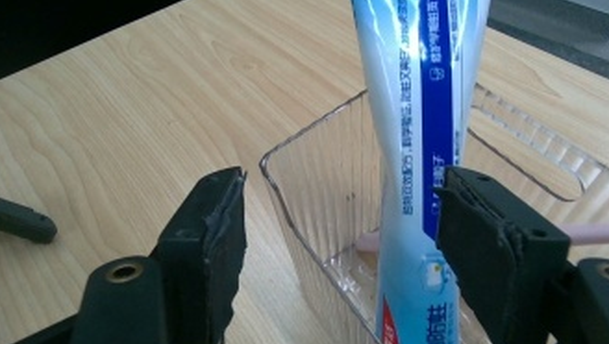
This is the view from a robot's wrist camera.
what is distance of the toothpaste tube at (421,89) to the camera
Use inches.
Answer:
5.6
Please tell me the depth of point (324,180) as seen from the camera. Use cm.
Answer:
18.7
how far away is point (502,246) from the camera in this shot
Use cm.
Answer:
7.2
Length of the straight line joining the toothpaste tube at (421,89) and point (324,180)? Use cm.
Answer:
6.5
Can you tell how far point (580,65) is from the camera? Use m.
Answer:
1.218
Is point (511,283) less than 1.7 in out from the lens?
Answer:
No
